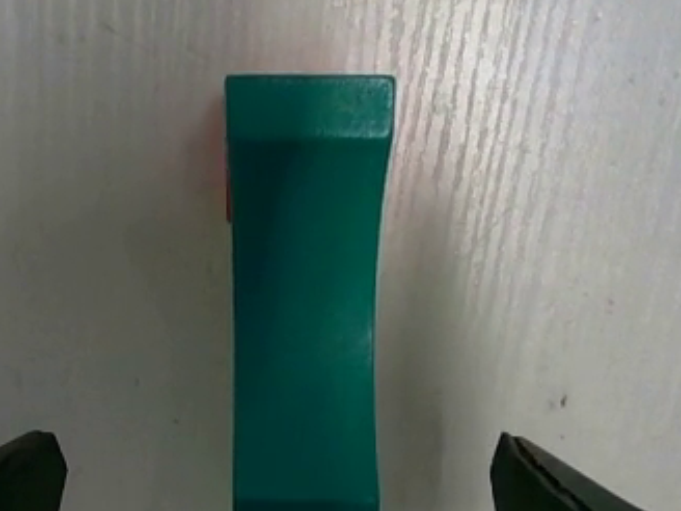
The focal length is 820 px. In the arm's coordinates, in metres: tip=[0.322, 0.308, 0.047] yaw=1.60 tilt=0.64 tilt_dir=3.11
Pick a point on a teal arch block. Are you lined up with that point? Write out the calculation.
Teal arch block: at (306, 136)
Where the gripper would land if lowered vertically: (275, 456)
Gap right in the picture: about 0.005 m
Gap up in the picture: about 0.057 m
Picture right, in the arm's axes = (cos(yaw), sin(yaw)) = (cos(1.60), sin(1.60)) = (-0.029, 1.000)
Picture up, in the arm's axes = (-sin(yaw), cos(yaw)) = (-1.000, -0.029)
Move = gap right * picture right + gap up * picture up = 0.005 * (-0.029, 1.000) + 0.057 * (-1.000, -0.029) = (-0.057, 0.003) m
Goal = tip + move = (0.322, 0.308) + (-0.057, 0.003) = (0.265, 0.311) m
Length of the move = sqrt((-0.057)^2 + 0.003^2) = 0.057 m
Lined up (within 0.02 m)? 0.057 >= 0.02, so no
